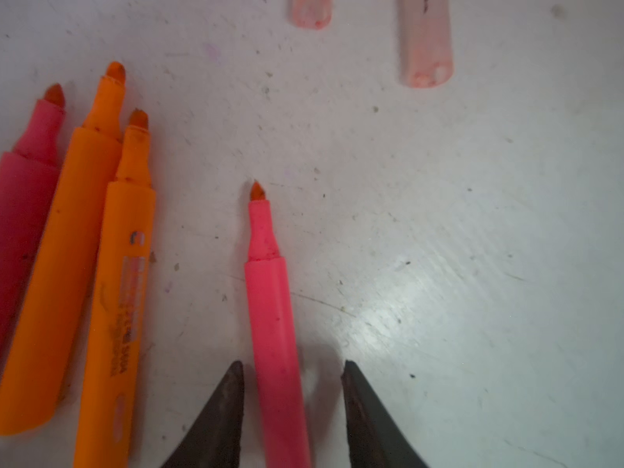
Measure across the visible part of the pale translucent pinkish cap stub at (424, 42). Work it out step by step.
Physical size ≈ 2.2 cm
Endpoints: (398, 44), (451, 42)
Size in the image = √((451 − 398)² + (44 − 42)²) = 53 px
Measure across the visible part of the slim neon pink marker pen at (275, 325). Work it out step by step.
Physical size ≈ 1.5 cm
Endpoints: (250, 328), (293, 323)
Size in the image = √((293 − 250)² + (328 − 323)²) = 43 px
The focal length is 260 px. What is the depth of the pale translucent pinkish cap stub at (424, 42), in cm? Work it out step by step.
Distance = focal length × physical size ÷ size in the image = 260 × 2.2 ÷ 53 = 10.8 cm
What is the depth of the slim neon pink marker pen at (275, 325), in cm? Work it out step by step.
Distance = focal length × physical size ÷ size in the image = 260 × 1.5 ÷ 43 = 9.1 cm
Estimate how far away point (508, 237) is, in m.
0.107
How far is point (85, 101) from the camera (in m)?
0.100
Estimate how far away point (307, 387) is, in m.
0.101
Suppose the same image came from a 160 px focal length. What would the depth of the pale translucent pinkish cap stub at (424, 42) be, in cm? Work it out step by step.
Distance = focal length × physical size ÷ size in the image = 160 × 2.2 ÷ 53 = 6.6 cm
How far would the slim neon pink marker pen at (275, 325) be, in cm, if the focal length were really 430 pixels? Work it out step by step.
Distance = focal length × physical size ÷ size in the image = 430 × 1.5 ÷ 43 = 15.0 cm
